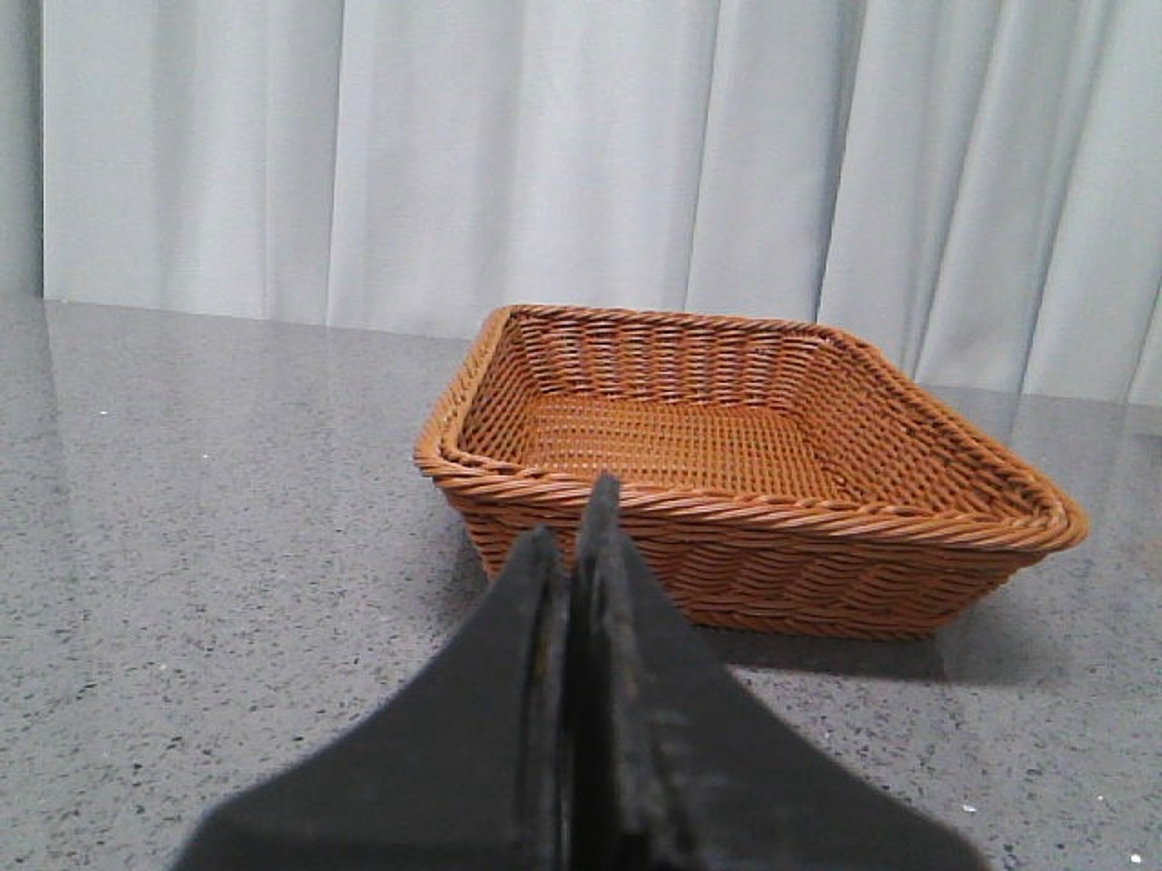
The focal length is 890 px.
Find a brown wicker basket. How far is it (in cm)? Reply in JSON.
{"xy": [881, 485], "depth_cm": 44.1}
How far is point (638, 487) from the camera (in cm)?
29.8
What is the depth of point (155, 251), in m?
0.789
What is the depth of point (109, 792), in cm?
23.7
